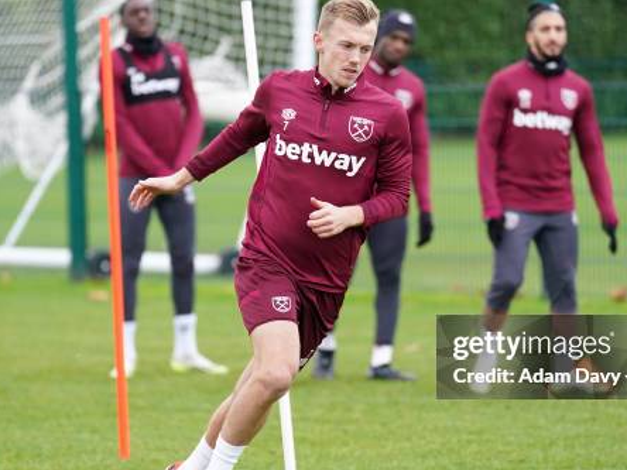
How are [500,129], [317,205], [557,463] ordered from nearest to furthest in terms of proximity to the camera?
[317,205]
[557,463]
[500,129]

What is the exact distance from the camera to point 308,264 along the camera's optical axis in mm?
11665

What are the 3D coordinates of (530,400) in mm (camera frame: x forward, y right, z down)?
(18039, 1294, 986)

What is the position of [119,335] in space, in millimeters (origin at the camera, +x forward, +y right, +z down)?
(14059, -901, 466)

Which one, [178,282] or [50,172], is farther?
[50,172]

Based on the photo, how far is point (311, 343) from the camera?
11991 mm

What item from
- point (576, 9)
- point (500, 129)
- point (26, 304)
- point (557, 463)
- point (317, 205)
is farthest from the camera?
point (576, 9)

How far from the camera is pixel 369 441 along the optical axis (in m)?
15.8

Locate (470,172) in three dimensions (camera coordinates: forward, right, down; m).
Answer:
(29.83, 1.55, -0.61)

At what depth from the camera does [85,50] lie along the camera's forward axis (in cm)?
2977

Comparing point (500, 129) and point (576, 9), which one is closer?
point (500, 129)

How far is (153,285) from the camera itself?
29540 mm

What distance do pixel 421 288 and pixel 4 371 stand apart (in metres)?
8.98

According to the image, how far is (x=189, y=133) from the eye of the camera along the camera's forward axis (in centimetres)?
1999

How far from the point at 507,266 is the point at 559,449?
291 cm

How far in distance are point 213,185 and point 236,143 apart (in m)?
23.7

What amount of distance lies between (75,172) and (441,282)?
12.2ft

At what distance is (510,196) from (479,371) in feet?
3.49

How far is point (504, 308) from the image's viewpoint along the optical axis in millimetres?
18482

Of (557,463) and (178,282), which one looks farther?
(178,282)

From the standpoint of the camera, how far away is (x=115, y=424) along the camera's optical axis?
16.7 meters

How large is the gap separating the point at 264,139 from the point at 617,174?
16.3 metres

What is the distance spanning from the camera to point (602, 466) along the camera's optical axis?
14435mm
